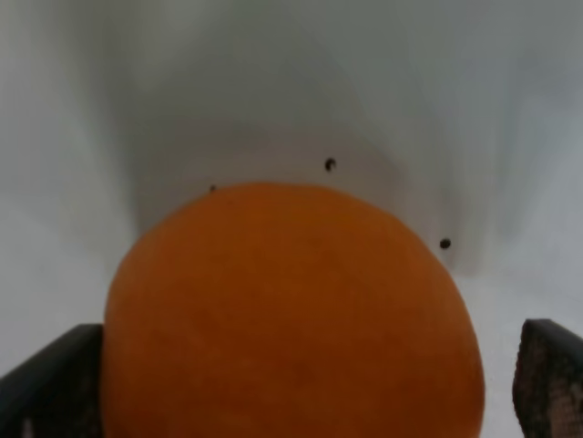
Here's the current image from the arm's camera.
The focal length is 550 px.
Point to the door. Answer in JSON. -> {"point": null}
